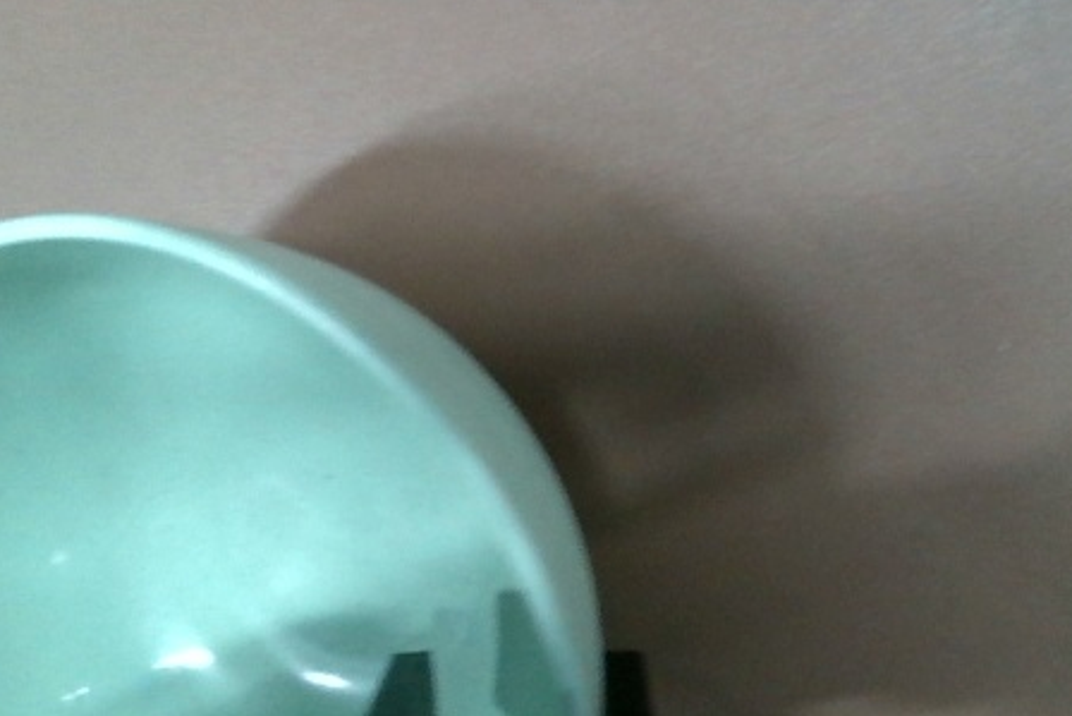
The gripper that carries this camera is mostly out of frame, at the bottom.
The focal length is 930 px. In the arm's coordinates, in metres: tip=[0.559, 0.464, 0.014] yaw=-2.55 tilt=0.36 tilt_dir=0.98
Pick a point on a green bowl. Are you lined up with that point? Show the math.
Green bowl: pixel (149, 482)
Where the gripper would land: (516, 697)
Gap right in the picture ≈ -0.075 m
Gap up in the picture ≈ 0.032 m
Picture right, in the arm's axes = (cos(yaw), sin(yaw)) = (cos(-2.55), sin(-2.55)) = (-0.830, -0.558)
Picture up, in the arm's axes = (-sin(yaw), cos(yaw)) = (0.558, -0.830)
Move = gap right × picture right + gap up × picture up = -0.075 × (-0.830, -0.558) + 0.032 × (0.558, -0.830) = (0.080, 0.015) m
New position = tip + move = (0.559, 0.464) + (0.080, 0.015) = (0.639, 0.479) m
Distance to move = √(0.080² + 0.015²) = 0.081 m
Lined up (within 0.02 m)? 0.081 ≥ 0.02, so no
